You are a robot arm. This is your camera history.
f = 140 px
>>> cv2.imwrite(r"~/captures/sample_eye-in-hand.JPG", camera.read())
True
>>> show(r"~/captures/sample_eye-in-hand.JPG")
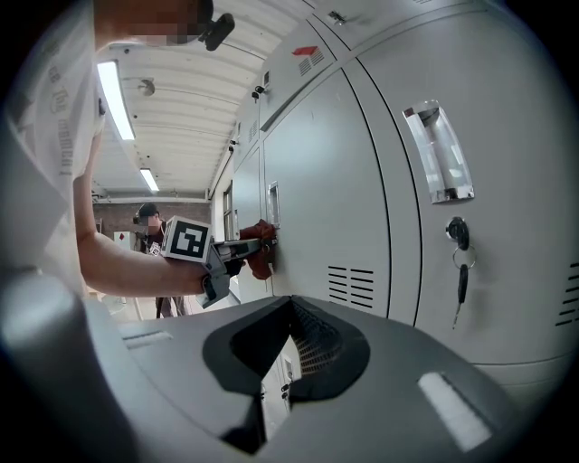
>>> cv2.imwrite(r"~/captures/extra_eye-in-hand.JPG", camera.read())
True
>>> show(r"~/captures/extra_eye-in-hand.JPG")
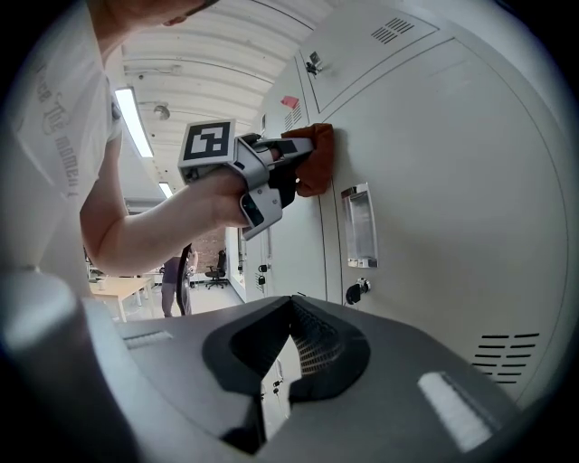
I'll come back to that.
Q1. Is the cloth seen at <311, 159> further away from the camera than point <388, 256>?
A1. Yes

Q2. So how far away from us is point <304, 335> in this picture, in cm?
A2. 8.3cm

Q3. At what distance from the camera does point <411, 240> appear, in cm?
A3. 13.2cm

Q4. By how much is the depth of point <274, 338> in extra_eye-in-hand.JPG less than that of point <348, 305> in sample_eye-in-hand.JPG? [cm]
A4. 7.8cm

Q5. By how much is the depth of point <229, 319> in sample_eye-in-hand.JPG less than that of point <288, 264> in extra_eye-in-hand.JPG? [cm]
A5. 30.8cm

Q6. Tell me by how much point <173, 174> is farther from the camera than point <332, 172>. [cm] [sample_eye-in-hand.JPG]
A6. 226.4cm

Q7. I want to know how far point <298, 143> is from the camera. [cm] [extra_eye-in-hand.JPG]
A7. 17.8cm

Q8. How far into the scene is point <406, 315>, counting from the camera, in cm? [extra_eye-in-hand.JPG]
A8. 12.8cm

